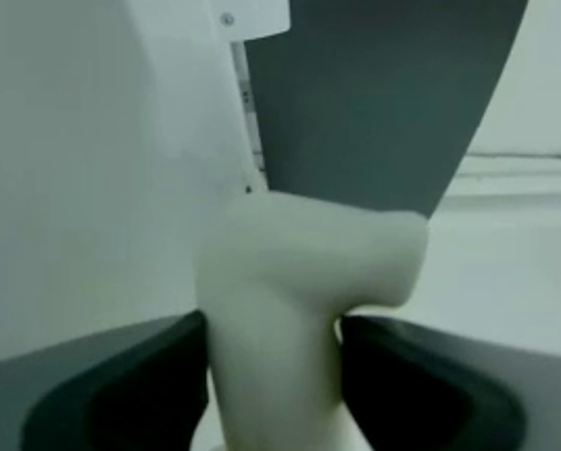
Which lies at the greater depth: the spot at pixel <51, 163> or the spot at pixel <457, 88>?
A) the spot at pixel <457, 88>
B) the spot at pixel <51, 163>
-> A) the spot at pixel <457, 88>
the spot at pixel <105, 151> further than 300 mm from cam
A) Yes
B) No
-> B) No
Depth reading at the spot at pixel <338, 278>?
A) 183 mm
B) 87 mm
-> B) 87 mm
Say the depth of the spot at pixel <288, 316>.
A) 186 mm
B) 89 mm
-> B) 89 mm
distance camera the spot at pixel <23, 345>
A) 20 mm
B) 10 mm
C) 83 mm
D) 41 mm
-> C) 83 mm
